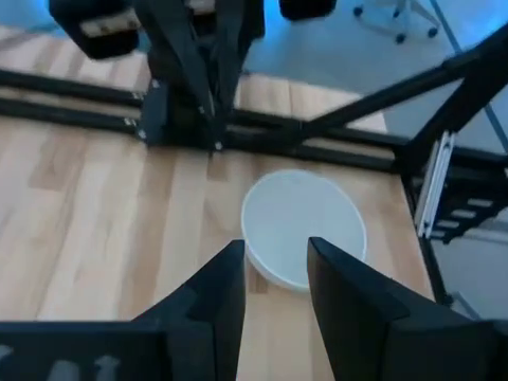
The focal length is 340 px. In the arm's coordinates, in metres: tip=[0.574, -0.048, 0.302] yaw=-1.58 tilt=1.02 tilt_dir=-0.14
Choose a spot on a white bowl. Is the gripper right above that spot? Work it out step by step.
White bowl: pixel (304, 229)
Where the gripper would land: below the image
Gap right in the image ≈ 0.124 m
Gap up in the image ≈ 0.186 m
Image right, in the arm's axes = (cos(yaw), sin(yaw)) = (cos(-1.58), sin(-1.58)) = (-0.009, -1.000)
Image up, in the arm's axes = (-sin(yaw), cos(yaw)) = (1.000, -0.009)
Move = gap right * image right + gap up * image up = 0.124 * (-0.009, -1.000) + 0.186 * (1.000, -0.009) = (0.185, -0.126) m
Goal = tip + move = (0.574, -0.048) + (0.185, -0.126) = (0.759, -0.174) m
Distance to move = sqrt(0.185^2 + (-0.126)^2) = 0.224 m
Lined up (within 0.02 m)? 0.224 >= 0.02, so no
